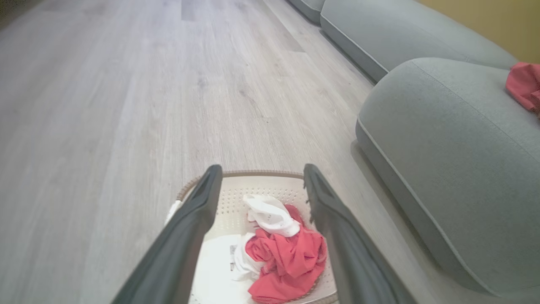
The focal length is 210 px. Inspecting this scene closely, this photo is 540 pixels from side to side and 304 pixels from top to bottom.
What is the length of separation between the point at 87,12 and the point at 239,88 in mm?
1061

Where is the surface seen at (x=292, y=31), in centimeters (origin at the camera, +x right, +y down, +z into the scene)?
(19.1, -87.0, 155.5)

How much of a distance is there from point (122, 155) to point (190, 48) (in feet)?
2.384

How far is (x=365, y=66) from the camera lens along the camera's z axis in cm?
122.6

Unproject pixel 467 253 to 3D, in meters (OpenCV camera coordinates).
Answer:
(0.422, 0.229, 0.411)

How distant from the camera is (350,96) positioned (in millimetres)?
1049

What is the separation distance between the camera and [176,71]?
89.8cm

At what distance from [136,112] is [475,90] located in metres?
0.945

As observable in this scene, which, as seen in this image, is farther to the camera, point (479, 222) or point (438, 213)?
point (438, 213)

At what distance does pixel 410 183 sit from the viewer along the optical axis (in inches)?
20.82

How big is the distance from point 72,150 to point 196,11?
1323mm

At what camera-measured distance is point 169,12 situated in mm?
1336

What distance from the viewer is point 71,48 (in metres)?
0.858

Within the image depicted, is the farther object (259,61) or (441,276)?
(259,61)

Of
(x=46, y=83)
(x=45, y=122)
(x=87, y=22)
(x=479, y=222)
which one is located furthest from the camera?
(x=87, y=22)

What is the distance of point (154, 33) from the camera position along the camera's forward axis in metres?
1.097

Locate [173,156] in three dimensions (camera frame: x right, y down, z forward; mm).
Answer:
(-278, 30, 606)

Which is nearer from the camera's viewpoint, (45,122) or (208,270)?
(208,270)

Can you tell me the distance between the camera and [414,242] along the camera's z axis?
0.565m

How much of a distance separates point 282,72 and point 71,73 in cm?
89.2

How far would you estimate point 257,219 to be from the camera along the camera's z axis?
1.475ft

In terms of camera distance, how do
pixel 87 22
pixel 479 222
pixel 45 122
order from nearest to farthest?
pixel 479 222, pixel 45 122, pixel 87 22

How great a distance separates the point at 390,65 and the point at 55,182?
1.378m
